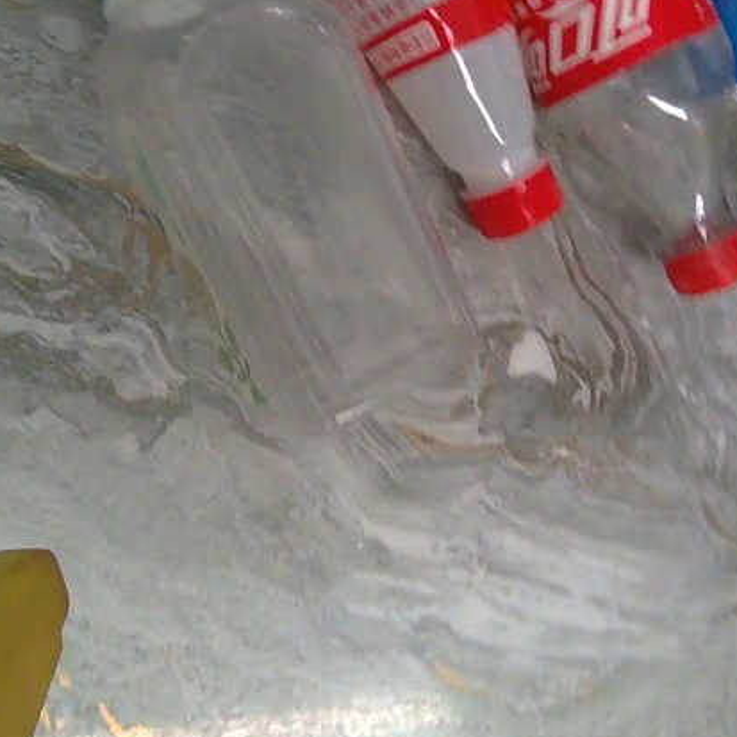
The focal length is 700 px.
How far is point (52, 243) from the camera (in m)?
0.186
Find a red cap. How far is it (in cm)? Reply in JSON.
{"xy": [703, 268], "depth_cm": 24.2}
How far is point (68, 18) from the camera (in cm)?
19.0
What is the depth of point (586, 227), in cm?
26.8
